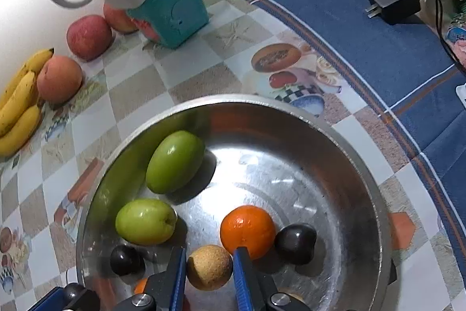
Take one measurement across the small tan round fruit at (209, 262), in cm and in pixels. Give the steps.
True span ≈ 2.5 cm
Opposite edges: (209, 244), (209, 290)
Span in the image = 290 − 244 = 46 px
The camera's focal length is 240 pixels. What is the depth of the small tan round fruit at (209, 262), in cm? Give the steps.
Depth = focal length × true span / span in the image = 240 × 2.5 / 46 = 13.0 cm
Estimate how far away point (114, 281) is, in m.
0.194
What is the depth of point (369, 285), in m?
0.119
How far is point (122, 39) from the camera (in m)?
0.311
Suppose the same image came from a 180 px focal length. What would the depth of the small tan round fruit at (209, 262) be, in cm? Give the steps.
Depth = focal length × true span / span in the image = 180 × 2.5 / 46 = 9.8 cm
